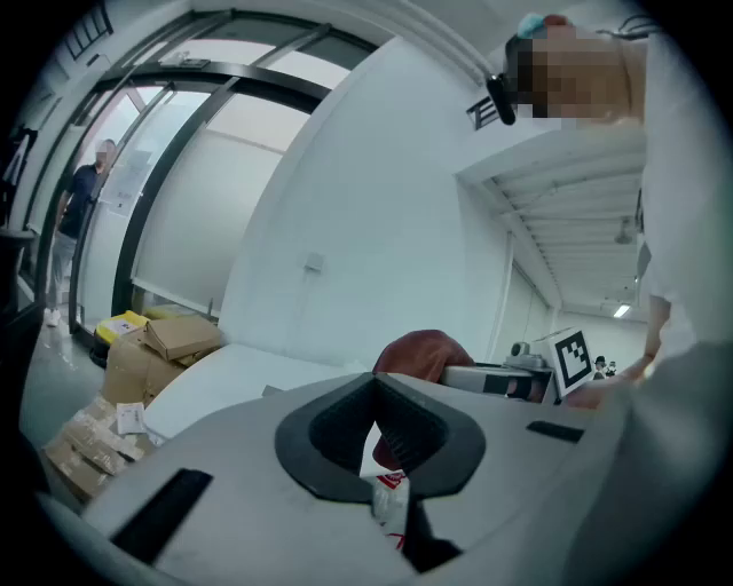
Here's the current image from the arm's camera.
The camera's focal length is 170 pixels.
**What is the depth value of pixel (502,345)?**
Roughly 208.1 centimeters from the viewpoint.

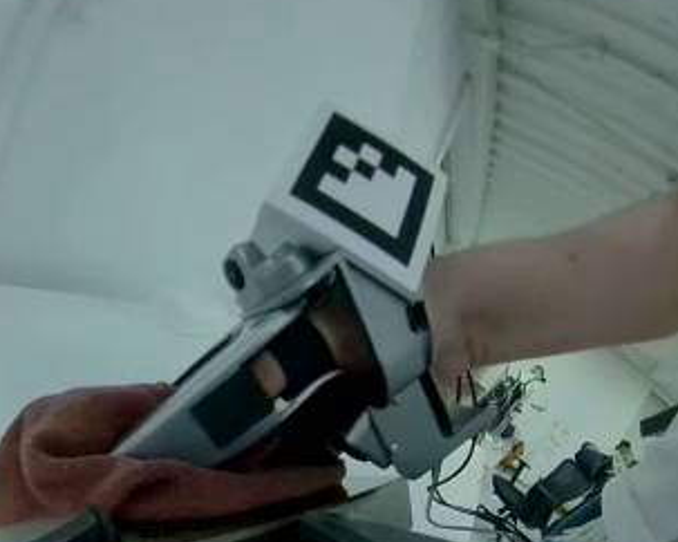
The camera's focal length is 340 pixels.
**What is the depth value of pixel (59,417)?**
Roughly 8.4 centimeters from the viewpoint.

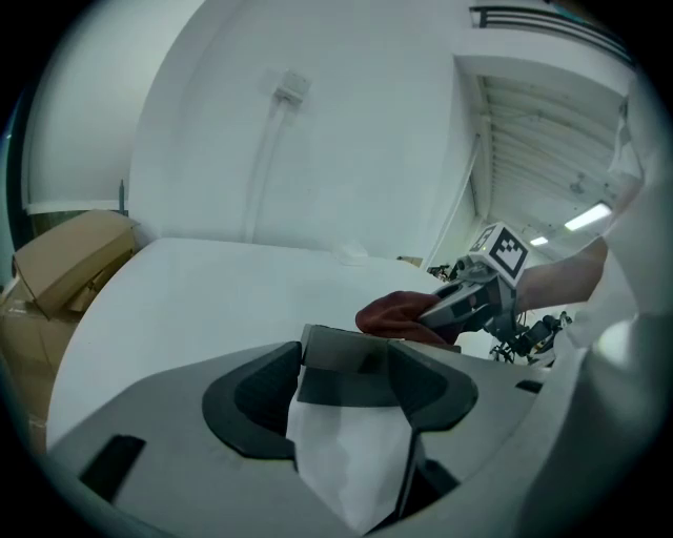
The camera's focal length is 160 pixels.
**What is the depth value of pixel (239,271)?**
Roughly 33.0 centimeters from the viewpoint.

